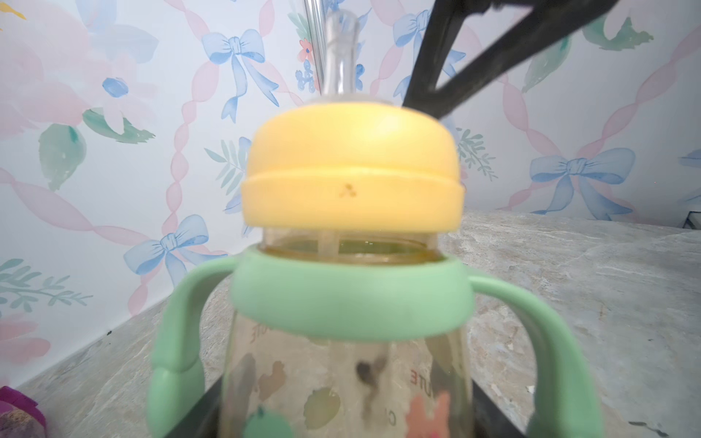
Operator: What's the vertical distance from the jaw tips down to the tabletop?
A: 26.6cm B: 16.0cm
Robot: B: 16.0cm
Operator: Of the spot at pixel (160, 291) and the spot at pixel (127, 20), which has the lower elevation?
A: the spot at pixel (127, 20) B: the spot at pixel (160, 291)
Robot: B: the spot at pixel (160, 291)
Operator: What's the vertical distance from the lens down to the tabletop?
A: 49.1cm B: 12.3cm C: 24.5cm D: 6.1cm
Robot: C: 24.5cm
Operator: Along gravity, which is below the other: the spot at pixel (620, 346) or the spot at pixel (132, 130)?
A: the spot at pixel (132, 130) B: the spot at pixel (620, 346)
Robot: B: the spot at pixel (620, 346)
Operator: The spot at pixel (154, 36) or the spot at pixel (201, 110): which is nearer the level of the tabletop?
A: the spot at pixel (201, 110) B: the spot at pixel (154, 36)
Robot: A: the spot at pixel (201, 110)
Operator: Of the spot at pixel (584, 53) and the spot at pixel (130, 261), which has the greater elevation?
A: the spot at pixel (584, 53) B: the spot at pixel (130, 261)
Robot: A: the spot at pixel (584, 53)
